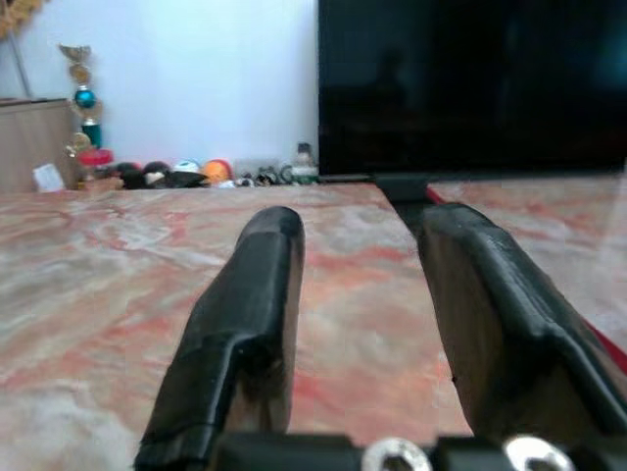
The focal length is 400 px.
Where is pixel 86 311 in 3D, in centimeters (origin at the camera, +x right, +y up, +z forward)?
(-23.8, -8.2, 41.2)

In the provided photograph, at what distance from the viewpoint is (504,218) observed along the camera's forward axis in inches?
25.62

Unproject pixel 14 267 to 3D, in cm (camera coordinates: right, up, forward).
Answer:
(-38.8, -4.4, 51.0)

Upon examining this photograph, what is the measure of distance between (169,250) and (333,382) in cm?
33.5

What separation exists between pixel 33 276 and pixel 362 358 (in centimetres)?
41.9

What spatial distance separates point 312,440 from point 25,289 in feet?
1.72

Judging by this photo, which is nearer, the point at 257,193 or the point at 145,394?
the point at 145,394

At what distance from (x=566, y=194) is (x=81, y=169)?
1336 mm

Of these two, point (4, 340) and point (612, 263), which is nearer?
point (4, 340)

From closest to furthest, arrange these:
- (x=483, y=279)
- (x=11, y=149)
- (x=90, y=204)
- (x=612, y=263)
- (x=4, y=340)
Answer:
1. (x=483, y=279)
2. (x=4, y=340)
3. (x=612, y=263)
4. (x=90, y=204)
5. (x=11, y=149)

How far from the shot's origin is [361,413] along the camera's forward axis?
28.2 centimetres

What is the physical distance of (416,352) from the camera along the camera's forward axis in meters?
0.34

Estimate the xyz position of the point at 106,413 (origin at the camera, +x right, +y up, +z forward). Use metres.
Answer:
(-0.150, -0.130, 0.285)

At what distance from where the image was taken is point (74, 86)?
127.8cm

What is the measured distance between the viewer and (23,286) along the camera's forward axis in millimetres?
463

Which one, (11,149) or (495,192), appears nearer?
(495,192)

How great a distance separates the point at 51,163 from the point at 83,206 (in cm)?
56.5

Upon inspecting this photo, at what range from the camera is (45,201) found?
2.628 ft

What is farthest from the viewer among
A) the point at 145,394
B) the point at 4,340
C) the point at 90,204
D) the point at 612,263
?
the point at 90,204

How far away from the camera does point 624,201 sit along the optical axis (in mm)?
740

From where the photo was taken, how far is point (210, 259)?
1.711ft

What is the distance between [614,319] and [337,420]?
297 millimetres

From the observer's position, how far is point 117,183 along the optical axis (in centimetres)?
125.2
